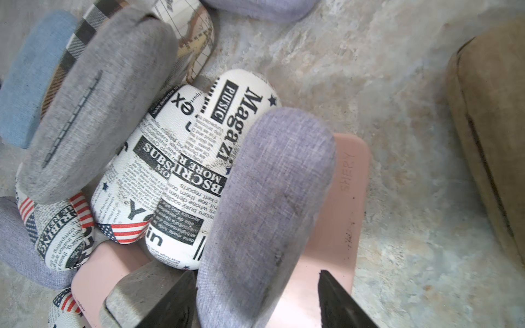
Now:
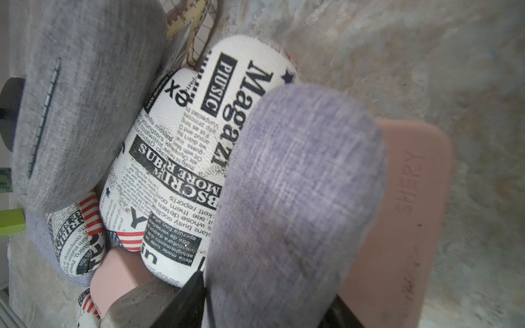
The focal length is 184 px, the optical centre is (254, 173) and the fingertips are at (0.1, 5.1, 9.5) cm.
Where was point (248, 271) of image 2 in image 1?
[257, 221]
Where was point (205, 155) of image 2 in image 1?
[212, 152]
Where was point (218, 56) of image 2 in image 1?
[225, 82]
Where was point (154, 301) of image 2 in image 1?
[154, 280]
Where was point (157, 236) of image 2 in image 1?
[165, 219]
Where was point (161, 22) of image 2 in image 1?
[177, 51]
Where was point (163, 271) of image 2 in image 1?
[167, 252]
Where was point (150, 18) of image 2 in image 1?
[170, 48]
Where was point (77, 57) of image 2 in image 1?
[117, 72]
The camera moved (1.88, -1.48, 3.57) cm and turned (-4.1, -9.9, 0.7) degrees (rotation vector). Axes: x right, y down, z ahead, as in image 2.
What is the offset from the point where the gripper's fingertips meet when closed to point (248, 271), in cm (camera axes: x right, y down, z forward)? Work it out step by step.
In image 1: (257, 221)
Lens distortion: small
Corrected for the turn = (257, 221) rotated by (4.1, 9.9, -0.7) degrees = (289, 208)
Disparity in y = 208 − 271 = -63 px
Pixels from centre = 208 − 173 = 35 px
Depth = (focal length × move down − pixels from centre × move ahead) / disparity = (184 × (-1.48) − 35 × 3.57) / (-63) = (-272.32 − 124.95) / (-63) = -397.27 / (-63) = 6.3 cm
Right of the camera ≈ -0.2 cm
Down from the camera ≈ 3.1 cm
From the fingertips = (right, down, depth) − fingertips = (-0.2, 3.1, 6.3) − (0.1, 5.1, 9.5) = (-0.3, -2.0, -3.2) cm
Would the fingertips close on that exact spot? no
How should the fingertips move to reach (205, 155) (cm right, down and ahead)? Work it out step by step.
In image 1: (212, 152)
Lens distortion: small
Corrected for the turn = (212, 152) rotated by (4.1, 9.9, -0.7) degrees = (244, 139)
Disparity in x = 244 − 205 = 39 px
Pixels from centre = 244 − 254 = -10 px
Depth = (focal length × move right − pixels from centre × move ahead) / disparity = (184 × 1.88 − (-10) × 3.57) / 39 = (345.92 − (-35.7)) / 39 = 381.62 / 39 = 9.8 cm
Right of the camera = (x − centre x) × depth / focal length = (205 − 254) × 9.8 / 184 = -2.6 cm
Down from the camera = (y − centre y) × depth / focal length = (155 − 173) × 9.8 / 184 = -1.0 cm
From the fingertips = (right, down, depth) − fingertips = (-2.6, -1.0, 9.8) − (0.1, 5.1, 9.5) = (-2.7, -6.1, 0.3) cm
Would the fingertips close on that exact spot? no
